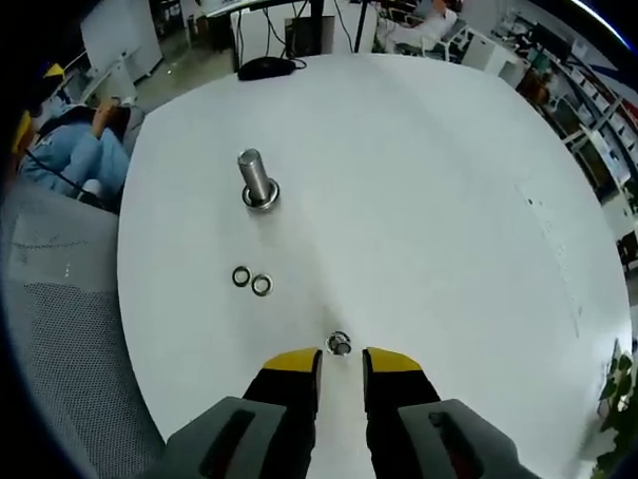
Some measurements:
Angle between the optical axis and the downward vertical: 23 degrees
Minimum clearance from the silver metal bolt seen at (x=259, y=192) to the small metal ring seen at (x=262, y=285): 5.9 cm
